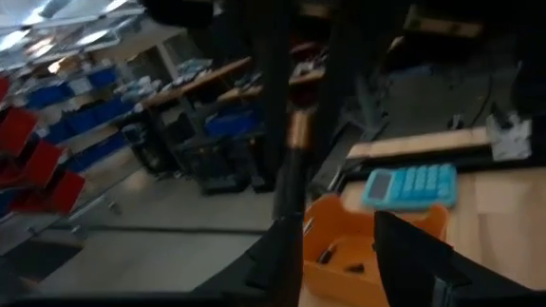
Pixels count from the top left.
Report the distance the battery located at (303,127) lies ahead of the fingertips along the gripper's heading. 3.6 cm
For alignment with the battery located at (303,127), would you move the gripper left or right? left
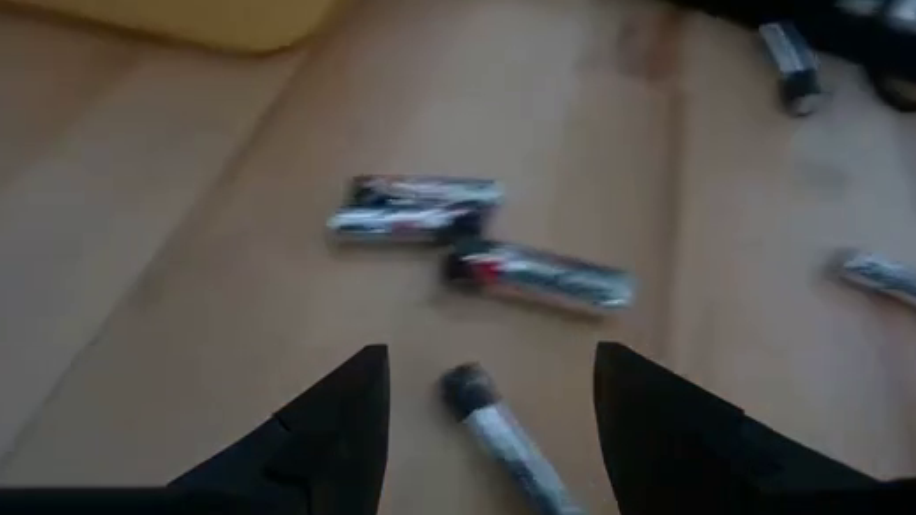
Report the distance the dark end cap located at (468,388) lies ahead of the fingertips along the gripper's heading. 2.4 cm
